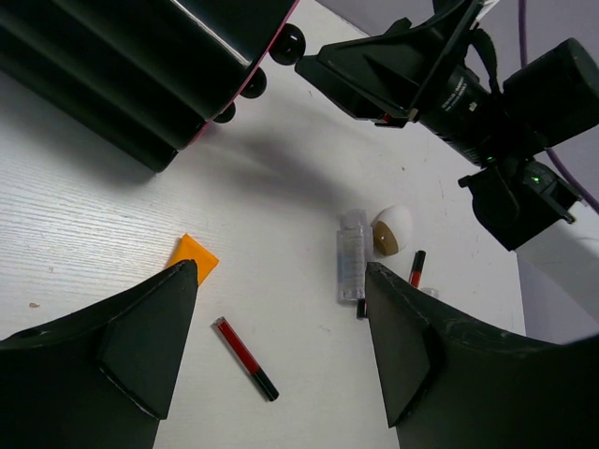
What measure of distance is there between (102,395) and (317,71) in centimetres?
31.1

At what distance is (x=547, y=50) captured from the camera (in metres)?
0.658

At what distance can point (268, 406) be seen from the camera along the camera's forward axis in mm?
384

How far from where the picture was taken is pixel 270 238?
428mm

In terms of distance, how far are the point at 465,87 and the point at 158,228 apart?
11.94 inches

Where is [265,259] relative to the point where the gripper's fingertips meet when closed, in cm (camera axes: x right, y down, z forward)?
(-2.5, 1.9, 26.9)

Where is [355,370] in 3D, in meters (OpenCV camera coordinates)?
(0.079, 0.181, 0.463)

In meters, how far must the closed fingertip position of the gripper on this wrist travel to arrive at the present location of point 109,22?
0.182

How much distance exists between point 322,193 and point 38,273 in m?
0.326

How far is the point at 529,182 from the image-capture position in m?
0.317

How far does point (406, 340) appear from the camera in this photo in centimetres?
9.4

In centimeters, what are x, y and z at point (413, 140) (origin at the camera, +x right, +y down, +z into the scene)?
(21.3, -15.4, 64.5)

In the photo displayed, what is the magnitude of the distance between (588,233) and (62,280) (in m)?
0.439

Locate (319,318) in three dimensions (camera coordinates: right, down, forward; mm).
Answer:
(33, 110, 447)

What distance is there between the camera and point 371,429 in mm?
460

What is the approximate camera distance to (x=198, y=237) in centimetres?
37.6

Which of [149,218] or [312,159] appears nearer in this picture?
[149,218]

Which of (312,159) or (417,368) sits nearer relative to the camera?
(417,368)

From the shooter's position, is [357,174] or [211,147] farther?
[357,174]

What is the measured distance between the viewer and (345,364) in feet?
1.499

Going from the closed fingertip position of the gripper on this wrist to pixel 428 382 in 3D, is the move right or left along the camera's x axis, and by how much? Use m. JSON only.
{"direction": "right", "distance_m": 0.035}

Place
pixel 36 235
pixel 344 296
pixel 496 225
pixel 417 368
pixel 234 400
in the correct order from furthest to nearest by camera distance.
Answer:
pixel 344 296 > pixel 234 400 > pixel 496 225 > pixel 36 235 > pixel 417 368

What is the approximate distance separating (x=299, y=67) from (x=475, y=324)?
0.295 meters

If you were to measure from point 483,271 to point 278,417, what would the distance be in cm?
50.6

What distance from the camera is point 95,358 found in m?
0.075

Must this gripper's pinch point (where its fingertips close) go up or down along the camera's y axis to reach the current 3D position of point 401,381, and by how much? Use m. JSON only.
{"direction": "down", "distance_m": 0.024}

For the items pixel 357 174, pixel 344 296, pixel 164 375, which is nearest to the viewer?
pixel 164 375
